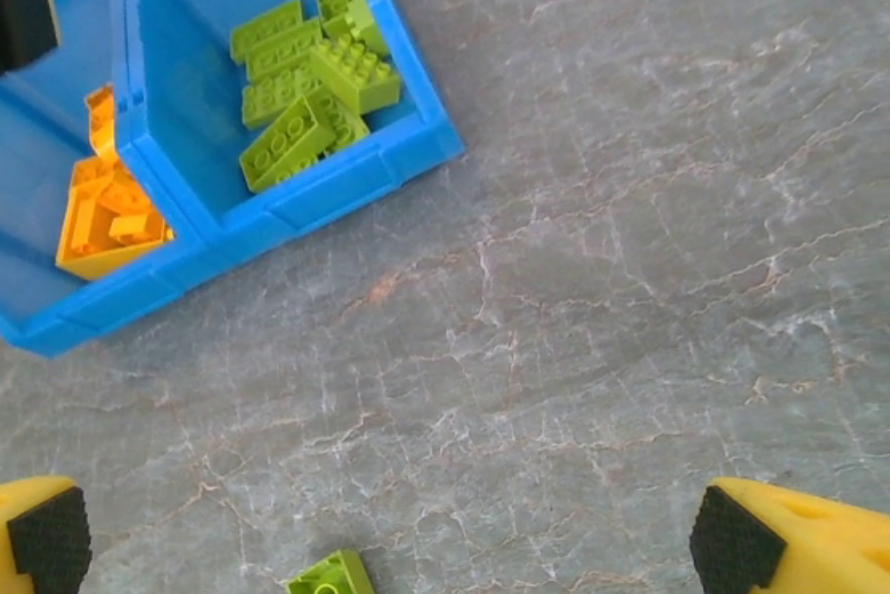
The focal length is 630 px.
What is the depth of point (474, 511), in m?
0.291
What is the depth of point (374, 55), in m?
0.410
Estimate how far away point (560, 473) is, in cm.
28.3
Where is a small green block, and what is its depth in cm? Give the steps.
Pixel: (270, 24)
Edges: (229, 52), (300, 3)
Size in pixels = √((300 − 229)² + (52 − 3)²) = 86 px
True size ≈ 6.7 cm
Distance from the camera = focal length × true size ÷ size in pixels = 630 × 6.7 ÷ 86 = 49.1 cm
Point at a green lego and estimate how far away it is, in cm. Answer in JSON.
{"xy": [366, 83], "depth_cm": 39.0}
